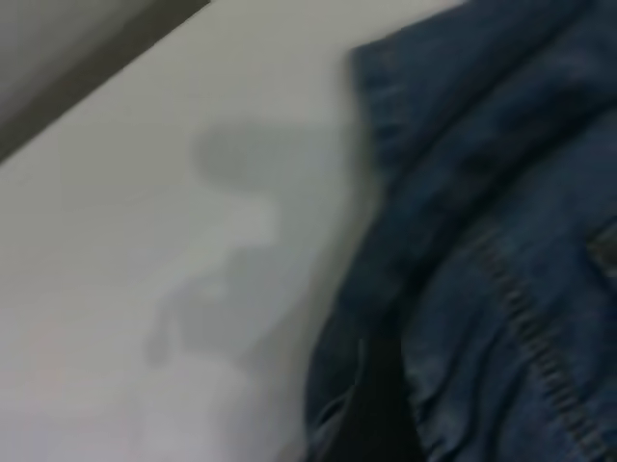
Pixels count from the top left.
Tell me the distance from the camera to point (4,241). Answer: 276 millimeters.
Distance of point (12,258) from the lens? Answer: 275 millimeters.
Say the depth of point (29,157). Answer: 275 millimeters.
If I drew a straight line from point (4,241) to point (12,258), how long would it be? Answer: 9 millimeters.
